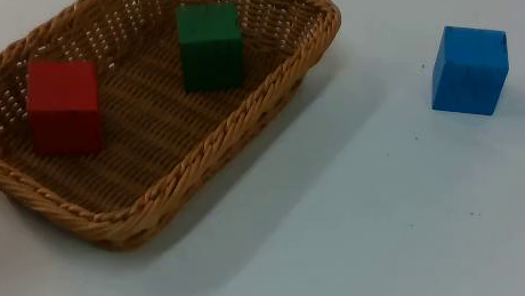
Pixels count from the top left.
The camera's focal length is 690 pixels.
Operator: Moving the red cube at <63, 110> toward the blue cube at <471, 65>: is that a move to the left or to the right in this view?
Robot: Right.
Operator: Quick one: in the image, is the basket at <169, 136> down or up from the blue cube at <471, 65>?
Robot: Down.
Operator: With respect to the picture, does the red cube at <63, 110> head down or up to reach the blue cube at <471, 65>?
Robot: Up.
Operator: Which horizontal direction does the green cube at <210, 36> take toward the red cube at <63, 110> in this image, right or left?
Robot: Left.
